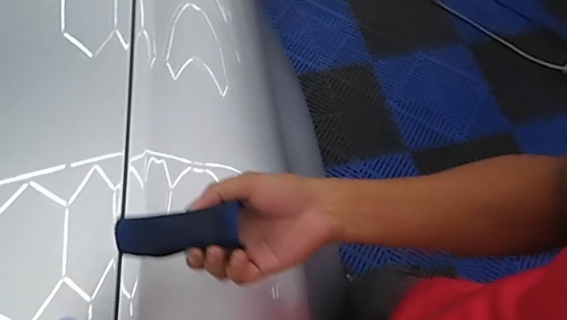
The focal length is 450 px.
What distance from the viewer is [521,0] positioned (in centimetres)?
188.0

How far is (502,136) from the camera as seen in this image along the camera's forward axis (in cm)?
162.4

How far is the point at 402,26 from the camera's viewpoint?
72.95 inches

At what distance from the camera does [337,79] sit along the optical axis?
171.5 cm

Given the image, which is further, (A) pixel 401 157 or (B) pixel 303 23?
(B) pixel 303 23

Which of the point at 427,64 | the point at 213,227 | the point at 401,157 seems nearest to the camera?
the point at 213,227

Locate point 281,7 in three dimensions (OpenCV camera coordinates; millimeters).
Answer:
(-8, -630, 1868)

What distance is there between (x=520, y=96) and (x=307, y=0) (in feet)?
3.040

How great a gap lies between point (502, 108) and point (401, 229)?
1.533 m

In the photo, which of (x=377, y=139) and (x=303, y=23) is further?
(x=303, y=23)

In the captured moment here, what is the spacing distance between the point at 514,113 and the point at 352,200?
62.67 inches

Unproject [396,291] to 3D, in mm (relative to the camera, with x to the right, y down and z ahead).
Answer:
(229, 267, 917)

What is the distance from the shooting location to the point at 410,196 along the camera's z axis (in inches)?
15.60

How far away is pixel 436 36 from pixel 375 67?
1.019 feet

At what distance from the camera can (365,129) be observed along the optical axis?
64.48 inches

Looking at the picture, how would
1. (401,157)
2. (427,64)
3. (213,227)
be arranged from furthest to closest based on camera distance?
(427,64) → (401,157) → (213,227)

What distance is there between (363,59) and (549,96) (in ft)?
2.332

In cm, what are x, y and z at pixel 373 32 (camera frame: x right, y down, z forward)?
(36.1, -51.3, 181.8)

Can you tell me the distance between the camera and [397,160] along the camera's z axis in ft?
5.223

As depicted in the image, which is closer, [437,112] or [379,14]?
[437,112]

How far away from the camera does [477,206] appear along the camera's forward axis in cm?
39.8

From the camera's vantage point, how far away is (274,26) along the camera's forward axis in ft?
5.938

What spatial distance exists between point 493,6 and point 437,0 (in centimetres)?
22.9
